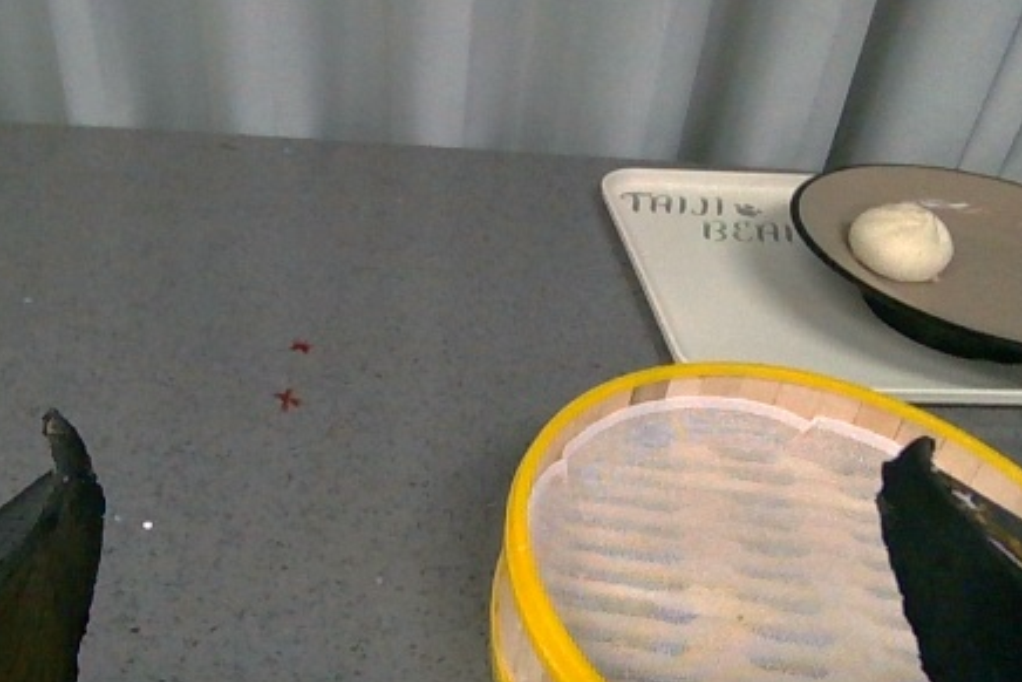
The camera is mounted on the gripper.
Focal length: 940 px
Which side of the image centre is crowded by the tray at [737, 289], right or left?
right

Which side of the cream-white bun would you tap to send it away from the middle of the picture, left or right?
left

